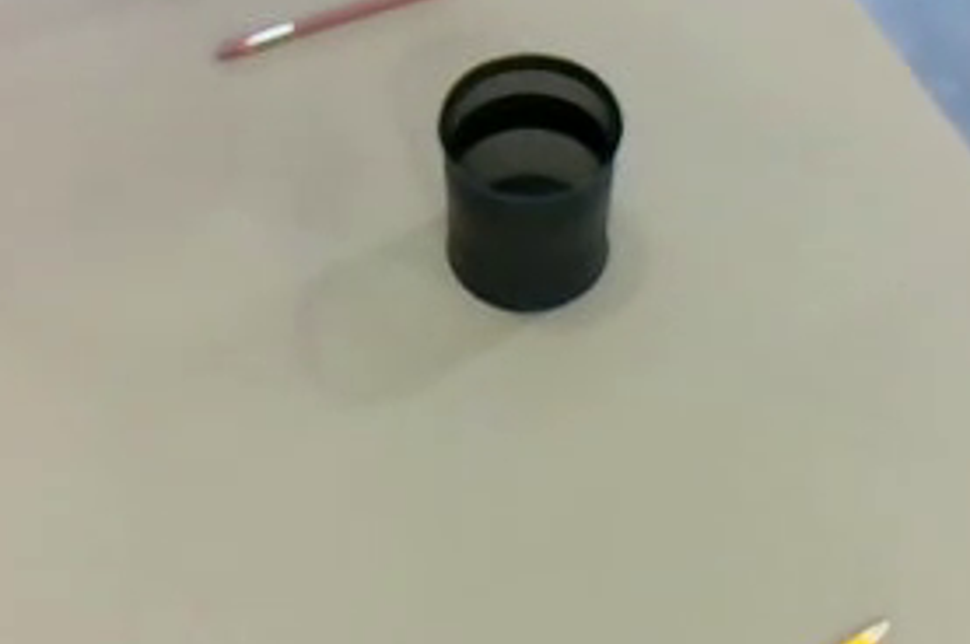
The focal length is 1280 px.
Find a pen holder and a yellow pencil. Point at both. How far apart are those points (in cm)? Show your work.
Pen holder: at (530, 124), depth ≈ 60.0 cm
Yellow pencil: at (863, 642), depth ≈ 55.6 cm
Offset in the image plane ≈ 28.6 cm
Depth offset = 60.0 - 55.6 = 4.4 cm
Distance = sqrt(offset in the image plane^2 + depth offset^2) = sqrt(28.6^2 + 4.4^2) = 28.9 cm
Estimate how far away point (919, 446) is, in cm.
59.7
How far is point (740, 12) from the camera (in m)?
0.701
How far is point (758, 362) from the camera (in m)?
0.613
